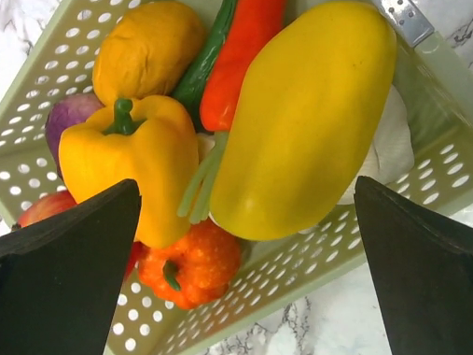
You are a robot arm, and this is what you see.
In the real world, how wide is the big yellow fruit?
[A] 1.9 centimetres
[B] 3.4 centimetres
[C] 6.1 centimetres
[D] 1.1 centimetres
C
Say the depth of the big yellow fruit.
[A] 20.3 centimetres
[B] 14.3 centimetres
B
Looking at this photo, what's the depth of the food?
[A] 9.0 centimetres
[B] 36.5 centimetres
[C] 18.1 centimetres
C
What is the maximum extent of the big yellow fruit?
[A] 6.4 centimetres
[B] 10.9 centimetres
B
